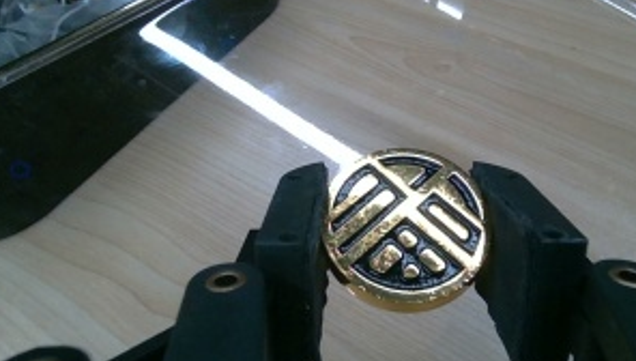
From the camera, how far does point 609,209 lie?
0.202 metres

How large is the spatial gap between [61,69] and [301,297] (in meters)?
0.191

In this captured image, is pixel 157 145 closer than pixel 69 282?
No

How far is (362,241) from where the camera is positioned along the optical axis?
88mm

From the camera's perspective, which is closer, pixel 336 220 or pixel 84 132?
pixel 336 220

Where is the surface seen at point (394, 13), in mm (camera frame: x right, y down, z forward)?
(50, -108, 297)

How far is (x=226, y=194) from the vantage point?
236mm

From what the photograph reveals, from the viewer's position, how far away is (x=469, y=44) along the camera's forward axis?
0.273 metres

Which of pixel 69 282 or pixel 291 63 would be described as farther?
pixel 291 63

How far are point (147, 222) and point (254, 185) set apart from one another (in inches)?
2.12

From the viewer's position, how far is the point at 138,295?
21.2 centimetres

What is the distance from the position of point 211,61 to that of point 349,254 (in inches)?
8.97

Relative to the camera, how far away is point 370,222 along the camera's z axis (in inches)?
3.54

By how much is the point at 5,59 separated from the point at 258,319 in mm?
238

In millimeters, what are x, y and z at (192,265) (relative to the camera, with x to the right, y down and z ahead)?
(-56, 38, 216)

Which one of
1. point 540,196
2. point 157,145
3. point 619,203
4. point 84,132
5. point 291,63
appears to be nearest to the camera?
point 540,196

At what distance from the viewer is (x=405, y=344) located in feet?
0.602

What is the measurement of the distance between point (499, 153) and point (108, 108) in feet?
0.649

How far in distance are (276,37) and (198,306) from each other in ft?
0.841

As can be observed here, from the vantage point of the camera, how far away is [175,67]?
0.870 feet

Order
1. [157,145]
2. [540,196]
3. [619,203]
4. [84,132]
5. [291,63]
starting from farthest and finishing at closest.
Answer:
[291,63]
[157,145]
[84,132]
[619,203]
[540,196]

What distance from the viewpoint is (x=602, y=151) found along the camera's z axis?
8.62 inches

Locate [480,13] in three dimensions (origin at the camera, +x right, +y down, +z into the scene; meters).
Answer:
(0.104, -0.106, 0.287)
